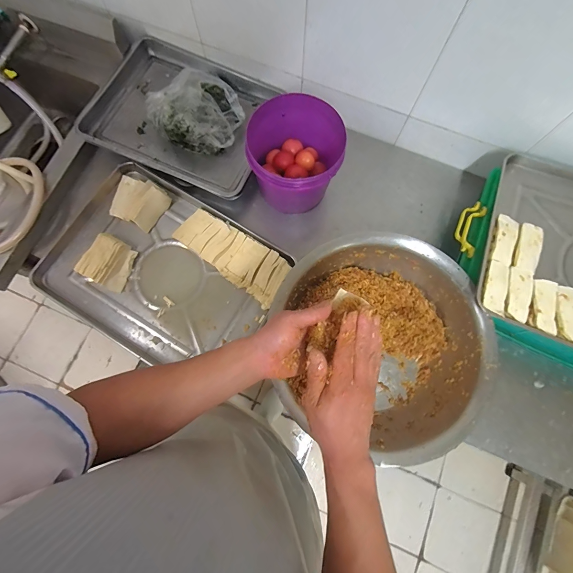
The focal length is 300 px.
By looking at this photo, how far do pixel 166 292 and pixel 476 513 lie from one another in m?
1.68

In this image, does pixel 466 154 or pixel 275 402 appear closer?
pixel 466 154

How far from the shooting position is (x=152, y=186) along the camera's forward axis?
0.81 metres

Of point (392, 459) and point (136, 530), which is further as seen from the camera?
point (392, 459)

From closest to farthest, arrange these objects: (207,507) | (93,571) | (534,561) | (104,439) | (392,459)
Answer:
(93,571), (207,507), (104,439), (392,459), (534,561)

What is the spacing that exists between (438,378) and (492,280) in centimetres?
25.4

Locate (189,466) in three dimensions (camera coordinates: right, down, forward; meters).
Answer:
(-0.118, 0.218, 0.366)

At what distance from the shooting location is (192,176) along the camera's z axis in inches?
31.74

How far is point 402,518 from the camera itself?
4.385 ft

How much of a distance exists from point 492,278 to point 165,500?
689 mm

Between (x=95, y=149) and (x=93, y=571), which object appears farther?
(x=95, y=149)

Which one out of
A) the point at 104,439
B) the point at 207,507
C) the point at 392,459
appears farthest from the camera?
the point at 392,459

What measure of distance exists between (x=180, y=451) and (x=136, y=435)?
60 millimetres

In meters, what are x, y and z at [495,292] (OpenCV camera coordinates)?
(0.438, 0.013, 0.632)

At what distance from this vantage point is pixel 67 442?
12.56 inches

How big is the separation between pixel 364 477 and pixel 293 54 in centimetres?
91.6

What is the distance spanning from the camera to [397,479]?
4.536 ft

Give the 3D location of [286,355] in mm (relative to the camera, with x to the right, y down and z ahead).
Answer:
(0, 100, 438)

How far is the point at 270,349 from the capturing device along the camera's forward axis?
0.41 m

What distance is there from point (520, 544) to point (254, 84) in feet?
6.57

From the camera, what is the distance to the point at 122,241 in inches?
31.51

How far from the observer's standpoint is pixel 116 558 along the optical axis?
224 millimetres

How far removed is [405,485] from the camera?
137.5 centimetres
